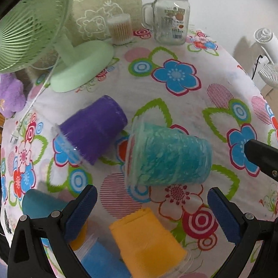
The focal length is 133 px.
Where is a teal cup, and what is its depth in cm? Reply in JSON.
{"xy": [170, 157], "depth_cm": 11.3}
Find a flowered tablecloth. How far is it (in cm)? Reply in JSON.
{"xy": [193, 109], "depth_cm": 18.9}
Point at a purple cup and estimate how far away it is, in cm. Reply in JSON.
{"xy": [92, 129], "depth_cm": 13.1}
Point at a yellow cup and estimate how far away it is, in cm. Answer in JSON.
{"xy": [146, 241], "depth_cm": 10.0}
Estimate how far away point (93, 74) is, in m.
0.219
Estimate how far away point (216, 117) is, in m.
0.184
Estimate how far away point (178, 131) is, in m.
0.182
